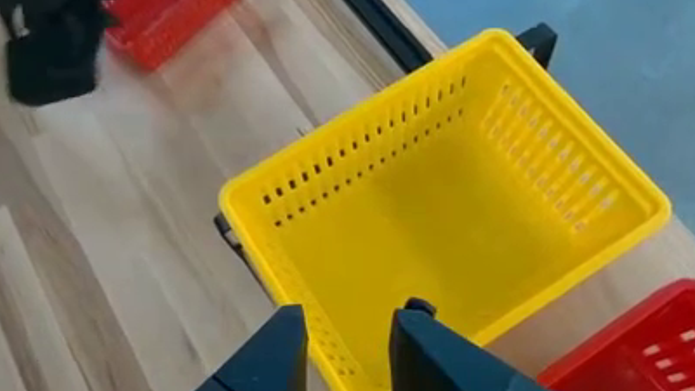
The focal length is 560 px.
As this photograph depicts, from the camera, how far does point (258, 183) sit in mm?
258

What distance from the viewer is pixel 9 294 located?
44.3cm

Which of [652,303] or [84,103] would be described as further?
[84,103]

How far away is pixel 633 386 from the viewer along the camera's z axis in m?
0.26

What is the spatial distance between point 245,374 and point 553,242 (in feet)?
0.85

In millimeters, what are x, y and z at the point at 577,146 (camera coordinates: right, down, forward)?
(109, -23, 281)

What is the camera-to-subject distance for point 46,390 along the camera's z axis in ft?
1.35

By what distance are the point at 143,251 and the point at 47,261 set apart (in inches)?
3.32

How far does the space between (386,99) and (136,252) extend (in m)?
0.28

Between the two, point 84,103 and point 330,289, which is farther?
point 84,103

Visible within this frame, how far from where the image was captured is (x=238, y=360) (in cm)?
7.7

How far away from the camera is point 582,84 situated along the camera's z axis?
147.5cm

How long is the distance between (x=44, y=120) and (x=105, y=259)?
159mm

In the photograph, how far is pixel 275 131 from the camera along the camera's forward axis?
50.1 centimetres

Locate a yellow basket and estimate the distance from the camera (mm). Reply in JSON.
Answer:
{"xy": [452, 214], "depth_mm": 306}

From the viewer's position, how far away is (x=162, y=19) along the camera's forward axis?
0.49 metres

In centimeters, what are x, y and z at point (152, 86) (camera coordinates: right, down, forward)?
(-18.5, -10.3, 52.2)

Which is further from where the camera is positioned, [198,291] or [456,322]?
[198,291]
